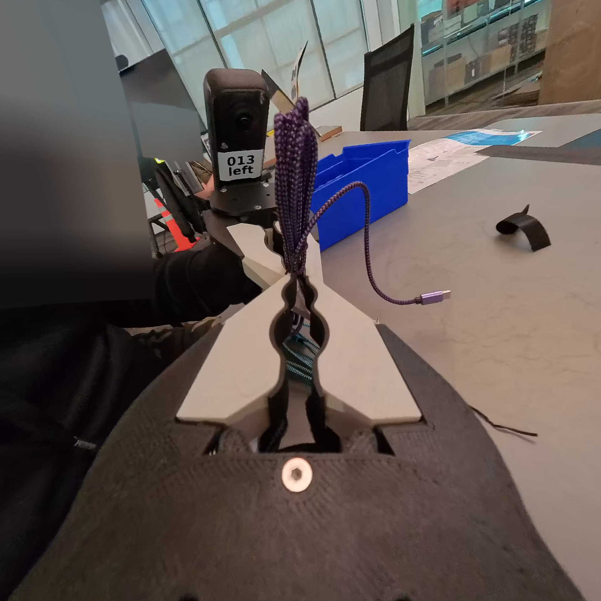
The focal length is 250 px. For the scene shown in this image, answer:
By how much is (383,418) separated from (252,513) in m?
0.036

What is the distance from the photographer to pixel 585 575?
0.374ft

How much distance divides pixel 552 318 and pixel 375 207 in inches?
12.00

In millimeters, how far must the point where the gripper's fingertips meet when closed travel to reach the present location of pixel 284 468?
113

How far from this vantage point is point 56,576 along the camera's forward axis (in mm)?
40

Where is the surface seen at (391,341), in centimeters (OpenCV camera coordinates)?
(3.2, 1.4, 8.7)

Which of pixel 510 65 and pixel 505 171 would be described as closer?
pixel 505 171

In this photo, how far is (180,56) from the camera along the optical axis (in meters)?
3.743

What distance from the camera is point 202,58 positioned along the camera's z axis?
3.802 meters

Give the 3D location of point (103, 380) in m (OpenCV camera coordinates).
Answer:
(-0.185, 0.075, 0.237)

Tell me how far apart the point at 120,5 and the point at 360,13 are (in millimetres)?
3331

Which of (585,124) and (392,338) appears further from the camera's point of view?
(585,124)

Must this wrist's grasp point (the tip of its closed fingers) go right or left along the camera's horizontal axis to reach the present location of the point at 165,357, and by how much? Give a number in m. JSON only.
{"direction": "left", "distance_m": 0.218}

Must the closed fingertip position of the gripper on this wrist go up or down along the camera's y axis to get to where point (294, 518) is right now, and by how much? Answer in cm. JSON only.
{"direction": "down", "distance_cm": 5.3}

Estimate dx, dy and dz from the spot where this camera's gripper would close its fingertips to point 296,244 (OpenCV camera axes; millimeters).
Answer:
(-3, -18, -5)

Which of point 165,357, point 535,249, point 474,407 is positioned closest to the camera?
point 474,407

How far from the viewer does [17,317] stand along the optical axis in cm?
19.9

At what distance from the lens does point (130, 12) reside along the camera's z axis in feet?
10.692

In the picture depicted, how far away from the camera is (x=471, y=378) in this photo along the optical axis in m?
0.196

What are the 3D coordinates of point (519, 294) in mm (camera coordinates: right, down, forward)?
(205, -6, 236)

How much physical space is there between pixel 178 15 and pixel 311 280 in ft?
17.974

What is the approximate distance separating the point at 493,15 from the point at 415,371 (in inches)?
240.56

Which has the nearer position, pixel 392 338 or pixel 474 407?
pixel 392 338

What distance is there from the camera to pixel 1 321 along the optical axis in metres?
0.189

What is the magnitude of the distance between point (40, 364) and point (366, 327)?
0.256m

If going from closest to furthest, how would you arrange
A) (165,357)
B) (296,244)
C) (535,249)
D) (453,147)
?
(296,244), (535,249), (165,357), (453,147)

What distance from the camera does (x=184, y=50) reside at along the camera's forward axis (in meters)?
3.712
